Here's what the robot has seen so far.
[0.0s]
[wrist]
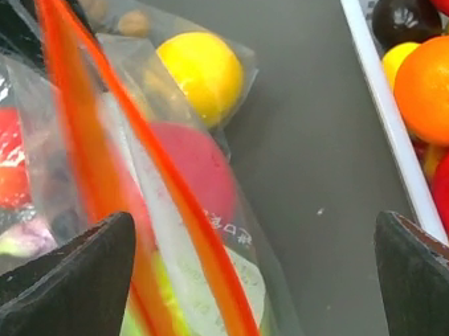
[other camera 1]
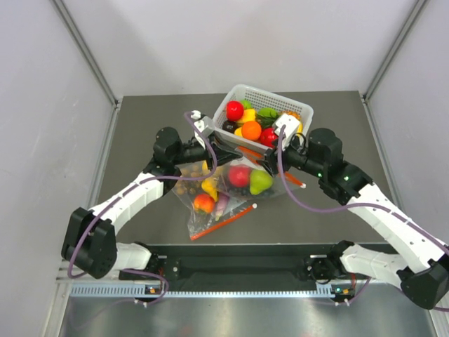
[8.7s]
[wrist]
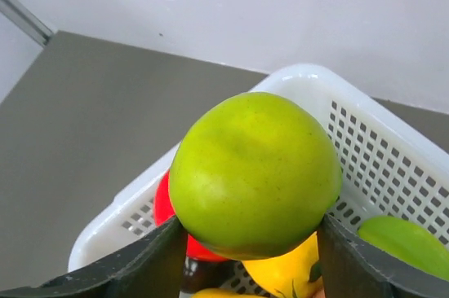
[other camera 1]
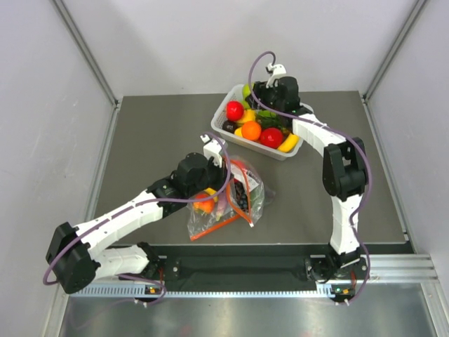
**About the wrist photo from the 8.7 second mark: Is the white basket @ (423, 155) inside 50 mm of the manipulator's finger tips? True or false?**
false

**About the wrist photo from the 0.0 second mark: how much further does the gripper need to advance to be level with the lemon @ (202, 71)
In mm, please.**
224

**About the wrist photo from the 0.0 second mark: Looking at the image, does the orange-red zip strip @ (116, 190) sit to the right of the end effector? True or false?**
false

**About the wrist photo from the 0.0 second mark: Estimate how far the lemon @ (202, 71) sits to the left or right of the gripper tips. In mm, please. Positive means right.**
-46

